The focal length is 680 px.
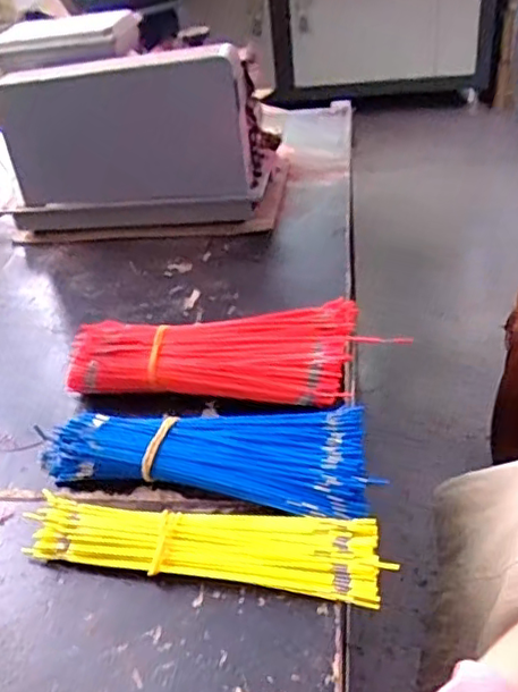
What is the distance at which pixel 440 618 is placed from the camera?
564mm

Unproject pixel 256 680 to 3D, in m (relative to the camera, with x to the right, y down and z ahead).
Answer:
(-0.001, 0.192, 0.385)

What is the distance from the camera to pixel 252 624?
41.6 cm

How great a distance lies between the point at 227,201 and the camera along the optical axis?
0.844m

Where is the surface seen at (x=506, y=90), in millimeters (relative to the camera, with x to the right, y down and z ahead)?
(840, -866, 2358)

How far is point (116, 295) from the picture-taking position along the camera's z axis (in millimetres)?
758

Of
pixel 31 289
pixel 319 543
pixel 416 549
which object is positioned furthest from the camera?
pixel 416 549

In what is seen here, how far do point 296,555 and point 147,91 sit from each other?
60.1cm

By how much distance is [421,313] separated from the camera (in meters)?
1.610

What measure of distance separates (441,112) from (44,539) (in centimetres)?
261.0

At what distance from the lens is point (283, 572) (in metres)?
0.433

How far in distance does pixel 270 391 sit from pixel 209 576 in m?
0.175

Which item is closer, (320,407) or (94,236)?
(320,407)

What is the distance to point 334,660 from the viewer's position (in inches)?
15.31

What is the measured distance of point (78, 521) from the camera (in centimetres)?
47.7

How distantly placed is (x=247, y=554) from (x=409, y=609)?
26.10 inches

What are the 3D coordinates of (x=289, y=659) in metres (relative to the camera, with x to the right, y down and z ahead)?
(0.018, 0.184, 0.392)

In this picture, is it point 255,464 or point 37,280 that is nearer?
point 255,464

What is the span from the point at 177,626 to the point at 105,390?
0.789 feet

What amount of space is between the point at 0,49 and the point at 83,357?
1.659ft

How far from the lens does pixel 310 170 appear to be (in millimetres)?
991

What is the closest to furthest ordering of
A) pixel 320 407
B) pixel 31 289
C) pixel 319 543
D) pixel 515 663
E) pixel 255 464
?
pixel 515 663
pixel 319 543
pixel 255 464
pixel 320 407
pixel 31 289
